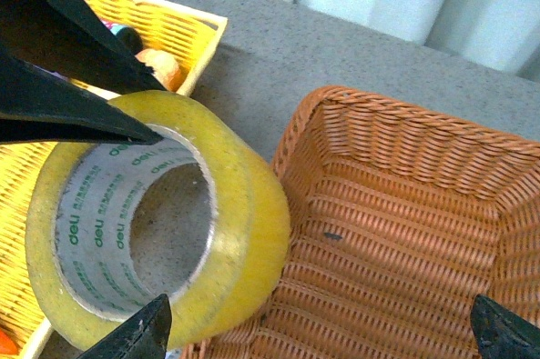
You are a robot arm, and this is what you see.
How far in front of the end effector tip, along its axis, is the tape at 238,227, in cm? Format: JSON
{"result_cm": 3.8}
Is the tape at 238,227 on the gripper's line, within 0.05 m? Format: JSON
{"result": true}
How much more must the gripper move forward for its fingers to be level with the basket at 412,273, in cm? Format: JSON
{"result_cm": 16.6}
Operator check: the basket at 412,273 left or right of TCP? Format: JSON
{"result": "right"}
